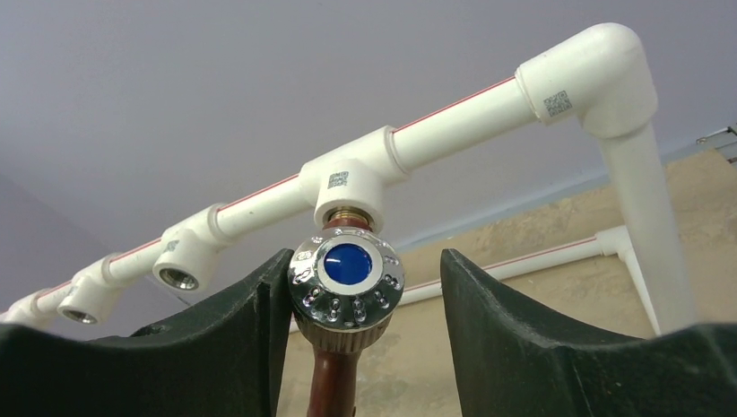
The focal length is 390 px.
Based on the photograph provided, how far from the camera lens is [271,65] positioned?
0.565 metres

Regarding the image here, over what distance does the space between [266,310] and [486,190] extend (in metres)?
0.610

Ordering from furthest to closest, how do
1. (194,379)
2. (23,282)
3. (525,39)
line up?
1. (23,282)
2. (525,39)
3. (194,379)

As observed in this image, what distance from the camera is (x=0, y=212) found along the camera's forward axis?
75.6 cm

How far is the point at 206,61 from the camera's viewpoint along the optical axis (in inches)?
22.40

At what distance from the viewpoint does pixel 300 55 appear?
55.1 cm

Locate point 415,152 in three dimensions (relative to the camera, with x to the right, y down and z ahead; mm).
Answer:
(25, -30, 211)

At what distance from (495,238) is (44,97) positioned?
776 millimetres

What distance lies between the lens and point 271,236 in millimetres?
802

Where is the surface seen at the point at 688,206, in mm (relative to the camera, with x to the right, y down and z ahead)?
(421, -2, 500)

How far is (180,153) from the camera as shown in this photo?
27.03 inches

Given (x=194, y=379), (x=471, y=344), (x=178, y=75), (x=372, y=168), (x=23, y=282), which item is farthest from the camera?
(x=23, y=282)

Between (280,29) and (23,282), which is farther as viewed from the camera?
(23,282)

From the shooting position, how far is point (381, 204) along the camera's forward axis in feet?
0.690

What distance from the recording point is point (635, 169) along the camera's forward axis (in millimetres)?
199

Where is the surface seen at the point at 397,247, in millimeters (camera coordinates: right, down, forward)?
(58, 79, 778)

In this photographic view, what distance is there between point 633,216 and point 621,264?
335 mm

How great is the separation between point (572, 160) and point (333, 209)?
53.9 centimetres

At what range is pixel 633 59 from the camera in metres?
0.168

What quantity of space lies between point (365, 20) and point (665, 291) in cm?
45.1

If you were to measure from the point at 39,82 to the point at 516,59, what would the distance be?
73.0cm

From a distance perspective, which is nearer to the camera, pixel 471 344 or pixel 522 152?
pixel 471 344
